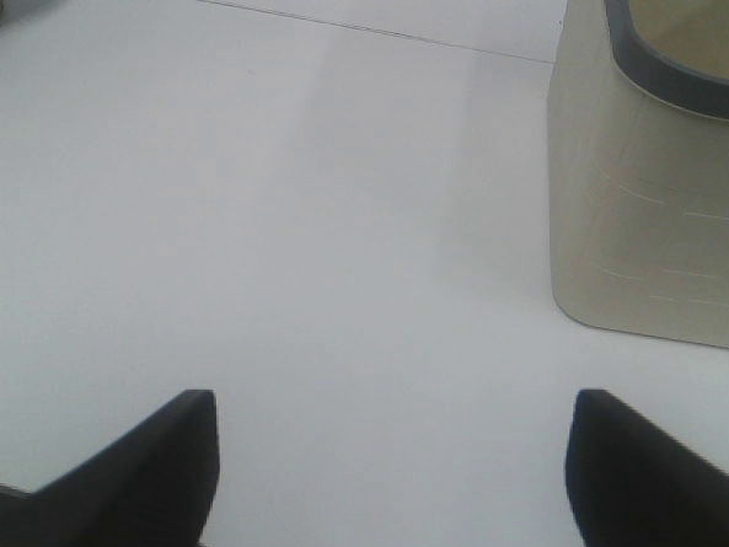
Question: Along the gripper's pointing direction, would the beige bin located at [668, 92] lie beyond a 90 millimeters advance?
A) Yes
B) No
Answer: A

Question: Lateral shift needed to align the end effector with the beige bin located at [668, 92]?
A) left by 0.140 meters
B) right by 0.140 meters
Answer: B

